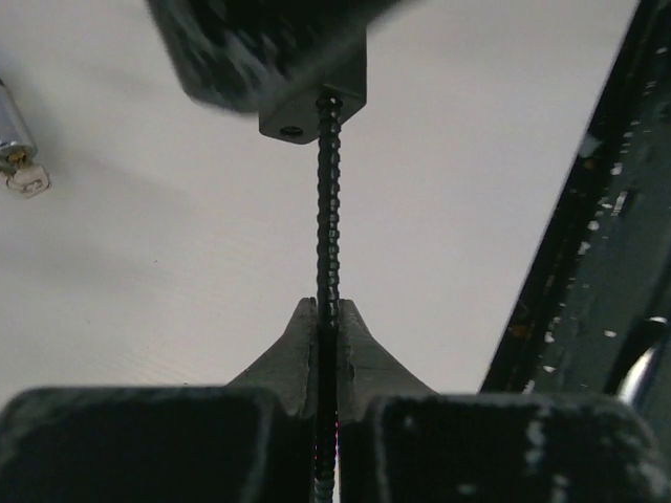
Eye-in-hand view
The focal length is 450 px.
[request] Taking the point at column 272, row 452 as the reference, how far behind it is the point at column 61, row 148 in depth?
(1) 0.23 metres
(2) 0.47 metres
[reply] 1
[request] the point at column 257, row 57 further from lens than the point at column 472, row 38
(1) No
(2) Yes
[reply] 1
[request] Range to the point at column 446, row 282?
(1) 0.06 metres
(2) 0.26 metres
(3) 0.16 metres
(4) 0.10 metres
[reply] 2
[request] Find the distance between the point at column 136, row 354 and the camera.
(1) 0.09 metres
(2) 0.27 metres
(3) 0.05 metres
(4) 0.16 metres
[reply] 2
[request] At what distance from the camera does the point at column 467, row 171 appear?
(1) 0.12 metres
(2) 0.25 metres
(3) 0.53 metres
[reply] 2
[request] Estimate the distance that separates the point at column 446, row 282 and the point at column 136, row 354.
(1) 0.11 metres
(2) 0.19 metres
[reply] 2
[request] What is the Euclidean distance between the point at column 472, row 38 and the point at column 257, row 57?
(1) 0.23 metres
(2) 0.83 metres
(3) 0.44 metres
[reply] 1
